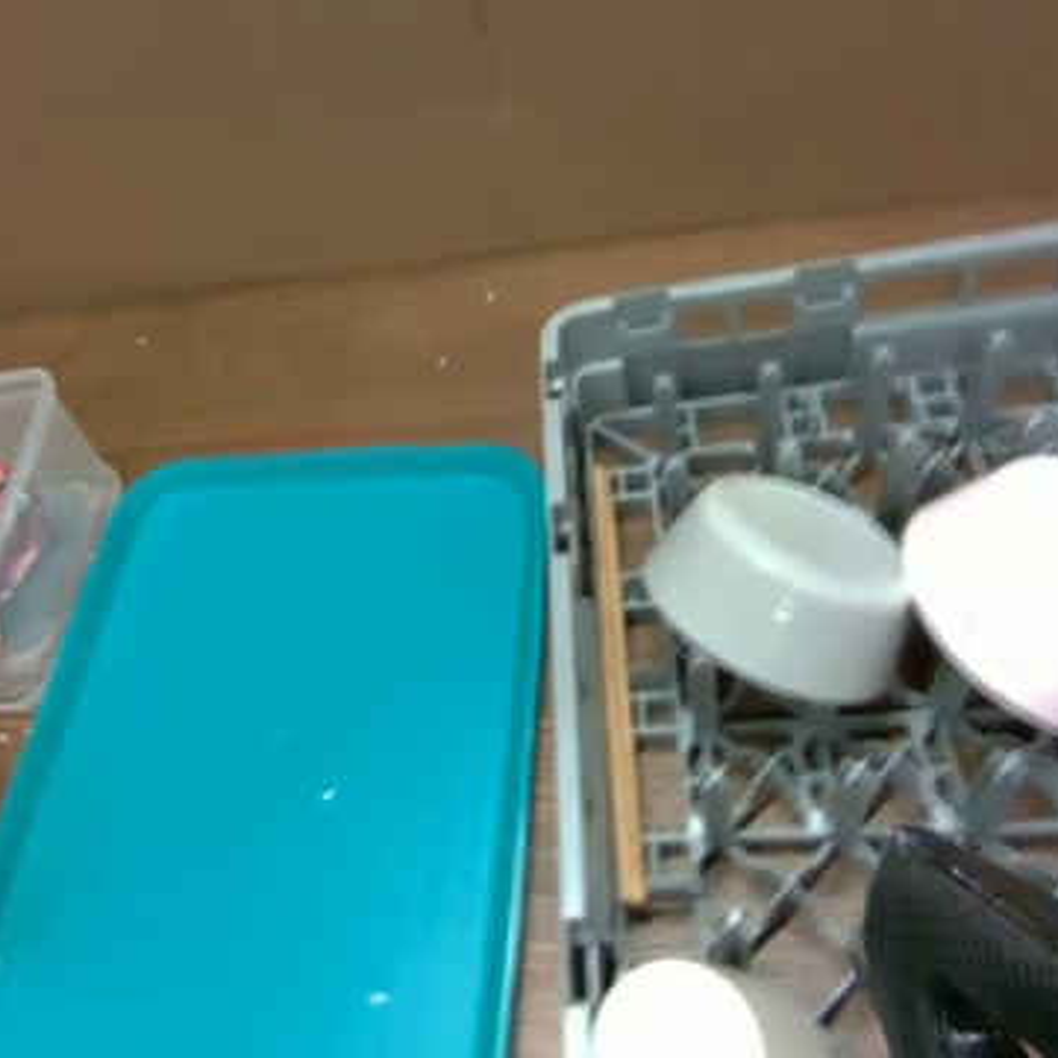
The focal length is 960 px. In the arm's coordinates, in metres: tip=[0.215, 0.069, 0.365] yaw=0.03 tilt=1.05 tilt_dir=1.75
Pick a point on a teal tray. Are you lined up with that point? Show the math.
Teal tray: pixel (251, 886)
Spot straight below the gripper: below the picture
Gap right in the picture ≈ -0.188 m
Gap up in the picture ≈ 0.101 m
Picture right, in the arm's axes = (cos(yaw), sin(yaw)) = (cos(0.03), sin(0.03)) = (1.000, 0.030)
Picture up, in the arm's axes = (-sin(yaw), cos(yaw)) = (-0.030, 1.000)
Move = gap right · picture right + gap up · picture up = -0.188 · (1.000, 0.030) + 0.101 · (-0.030, 1.000) = (-0.191, 0.095) m
Goal = tip + move = (0.215, 0.069) + (-0.191, 0.095) = (0.024, 0.164) m
Length of the move = √((-0.191)² + 0.095²) = 0.213 m
Lined up (within 0.02 m)? 0.213 ≥ 0.02, so no
